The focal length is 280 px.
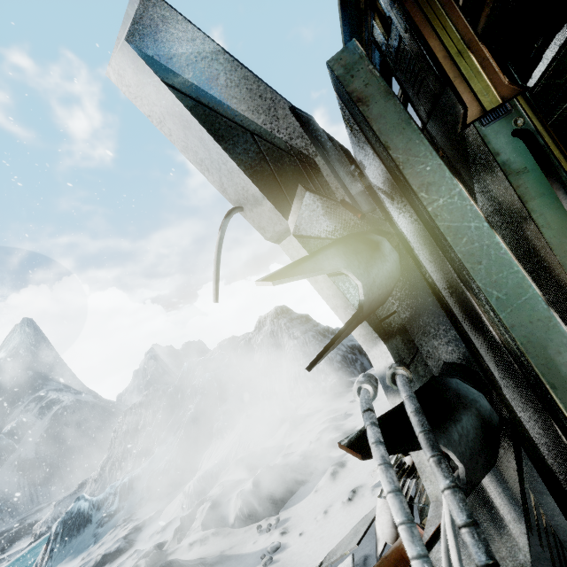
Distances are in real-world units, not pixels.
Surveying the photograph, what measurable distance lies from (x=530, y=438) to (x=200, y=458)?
13.0 metres

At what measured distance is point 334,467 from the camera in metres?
4.46

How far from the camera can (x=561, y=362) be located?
92cm

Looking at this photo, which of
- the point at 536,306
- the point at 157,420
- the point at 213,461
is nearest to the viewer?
the point at 536,306

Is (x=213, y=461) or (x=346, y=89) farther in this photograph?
(x=213, y=461)

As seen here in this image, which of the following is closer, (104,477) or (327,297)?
(327,297)

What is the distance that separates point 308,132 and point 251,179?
492 millimetres

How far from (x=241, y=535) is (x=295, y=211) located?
16.5 feet

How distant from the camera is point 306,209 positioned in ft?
3.41

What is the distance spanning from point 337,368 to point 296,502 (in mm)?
7840

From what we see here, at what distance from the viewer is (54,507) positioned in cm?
1720

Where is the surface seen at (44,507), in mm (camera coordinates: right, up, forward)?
(-21594, -20232, 25641)

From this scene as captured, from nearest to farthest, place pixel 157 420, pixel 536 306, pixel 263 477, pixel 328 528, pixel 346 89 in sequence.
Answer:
1. pixel 536 306
2. pixel 346 89
3. pixel 328 528
4. pixel 263 477
5. pixel 157 420

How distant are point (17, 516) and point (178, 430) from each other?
2811 centimetres

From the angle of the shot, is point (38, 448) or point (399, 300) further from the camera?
point (38, 448)

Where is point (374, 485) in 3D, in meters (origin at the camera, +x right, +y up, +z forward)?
(1.12, -2.49, 3.49)

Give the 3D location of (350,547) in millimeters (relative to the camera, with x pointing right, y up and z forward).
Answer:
(583, -2297, 2471)

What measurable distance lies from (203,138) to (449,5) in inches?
36.3

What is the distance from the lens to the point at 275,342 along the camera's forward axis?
15000 mm

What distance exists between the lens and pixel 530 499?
128 cm

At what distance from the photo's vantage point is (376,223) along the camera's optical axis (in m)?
1.60

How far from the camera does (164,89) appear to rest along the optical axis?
0.94m

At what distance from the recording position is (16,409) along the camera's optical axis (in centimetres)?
4228
